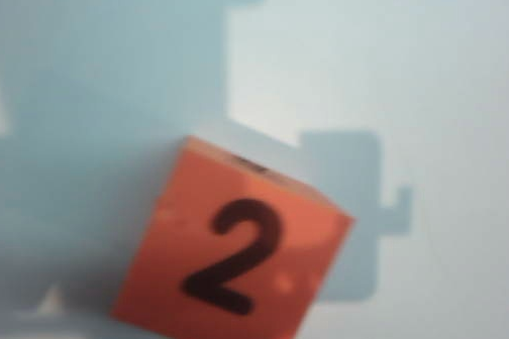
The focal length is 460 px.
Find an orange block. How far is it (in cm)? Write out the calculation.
Pixel: (240, 244)
Edge pixels: (149, 225), (315, 295)
Apparent size = sqrt((315 - 149)^2 + (295 - 225)^2) = 180 px
Real size ≈ 4.9 cm
Distance from the camera = focal length * real size / apparent size = 460 * 4.9 / 180 = 12.5 cm
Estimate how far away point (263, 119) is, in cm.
16.9
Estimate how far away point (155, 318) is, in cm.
12.6
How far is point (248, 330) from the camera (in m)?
0.128
